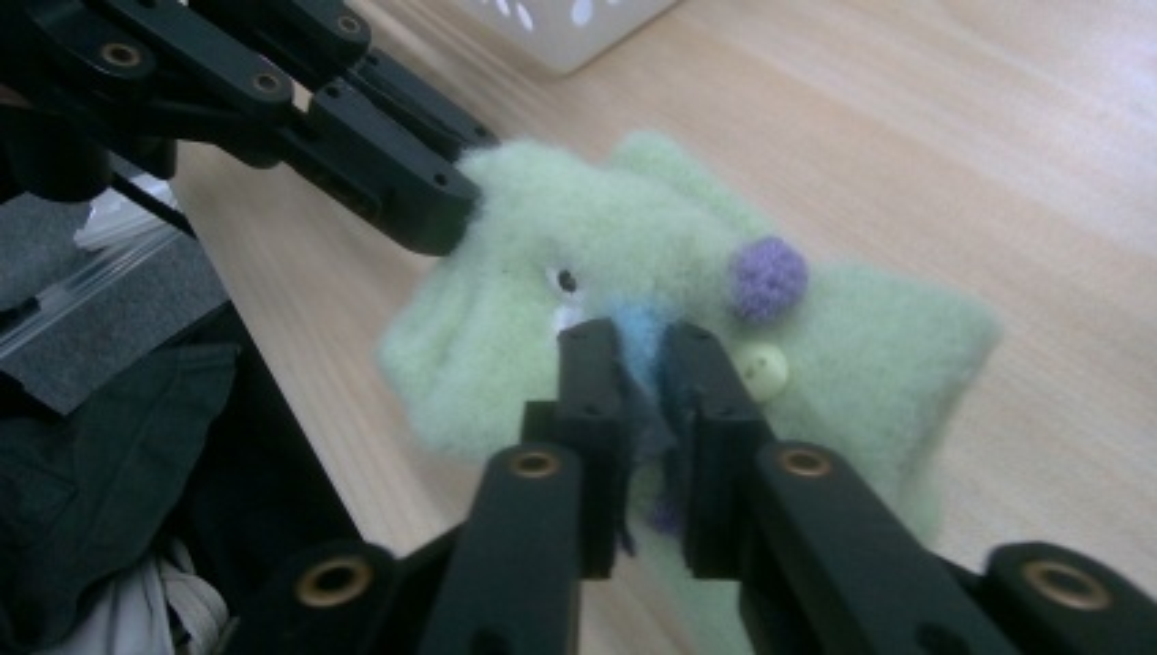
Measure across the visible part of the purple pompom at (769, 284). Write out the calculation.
Physical size ≈ 1.4 cm
Opposite edges: (736, 251), (792, 307)
Apparent size = sqrt((792 - 736)^2 + (307 - 251)^2) = 79 px
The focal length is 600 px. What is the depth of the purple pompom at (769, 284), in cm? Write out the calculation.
Distance from the camera = focal length * physical size / apparent size = 600 * 1.4 / 79 = 10.6 cm
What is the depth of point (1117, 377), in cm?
13.2
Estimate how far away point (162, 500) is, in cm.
25.2
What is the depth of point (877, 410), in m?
0.094
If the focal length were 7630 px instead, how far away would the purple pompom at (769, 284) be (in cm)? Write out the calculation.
Distance from the camera = focal length * physical size / apparent size = 7630 * 1.4 / 79 = 135.2 cm
